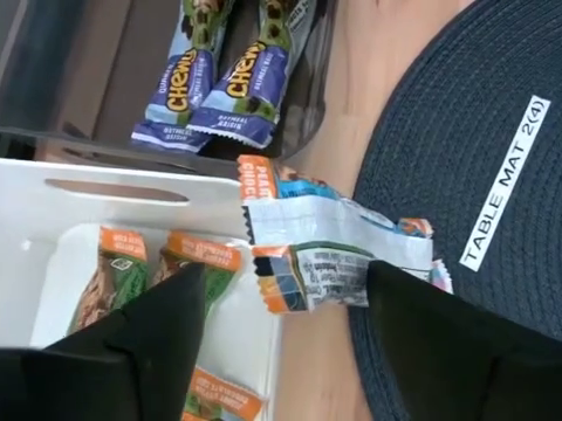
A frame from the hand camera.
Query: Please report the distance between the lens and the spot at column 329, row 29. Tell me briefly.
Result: About 22.0 cm.
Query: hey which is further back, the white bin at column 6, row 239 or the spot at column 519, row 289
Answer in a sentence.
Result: That's the spot at column 519, row 289.
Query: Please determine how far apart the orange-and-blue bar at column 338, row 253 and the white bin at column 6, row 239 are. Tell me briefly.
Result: Around 14.6 cm.
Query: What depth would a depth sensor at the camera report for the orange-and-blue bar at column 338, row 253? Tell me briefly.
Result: Estimated at 10.2 cm.
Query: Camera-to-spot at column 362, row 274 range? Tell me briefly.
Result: Maybe 10.7 cm.
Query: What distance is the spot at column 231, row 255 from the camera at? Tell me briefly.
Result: 18.7 cm from the camera.
